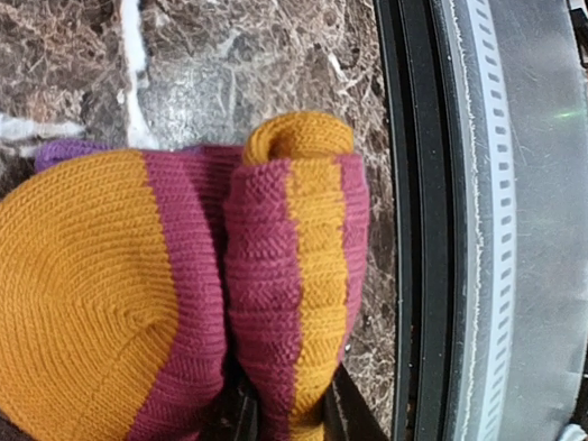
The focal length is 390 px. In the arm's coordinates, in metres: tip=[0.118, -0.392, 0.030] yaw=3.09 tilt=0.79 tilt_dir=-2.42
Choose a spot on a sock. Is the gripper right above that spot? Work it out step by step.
Sock: pixel (134, 285)
Going straight down, the gripper lands at: (253, 354)
Error right in the picture ≈ -0.038 m
Error up in the picture ≈ 0.027 m
Picture right, in the arm's axes = (cos(yaw), sin(yaw)) = (cos(3.09), sin(3.09)) = (-0.999, 0.052)
Picture up, in the arm's axes = (-sin(yaw), cos(yaw)) = (-0.052, -0.999)
Move = error right · picture right + error up · picture up = -0.038 · (-0.999, 0.052) + 0.027 · (-0.052, -0.999) = (0.037, -0.029) m
Goal = tip + move = (0.118, -0.392) + (0.037, -0.029) = (0.155, -0.421) m
Distance to move = √(0.037² + (-0.029)²) = 0.047 m
Lined up (within 0.02 m)? 0.047 ≥ 0.02, so no
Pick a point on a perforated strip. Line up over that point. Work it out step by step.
Perforated strip: pixel (498, 184)
Going straight down, the gripper lands at: (253, 354)
Error right in the picture ≈ 0.162 m
Error up in the picture ≈ 0.054 m
Picture right, in the arm's axes = (cos(yaw), sin(yaw)) = (cos(3.09), sin(3.09)) = (-0.999, 0.052)
Picture up, in the arm's axes = (-sin(yaw), cos(yaw)) = (-0.052, -0.999)
Move = error right · picture right + error up · picture up = 0.162 · (-0.999, 0.052) + 0.054 · (-0.052, -0.999) = (-0.165, -0.046) m
Goal = tip + move = (0.118, -0.392) + (-0.165, -0.046) = (-0.047, -0.438) m
Distance to move = √((-0.165)² + (-0.046)²) = 0.171 m
Already lined up (within 0.02 m)? 0.171 ≥ 0.02, so no
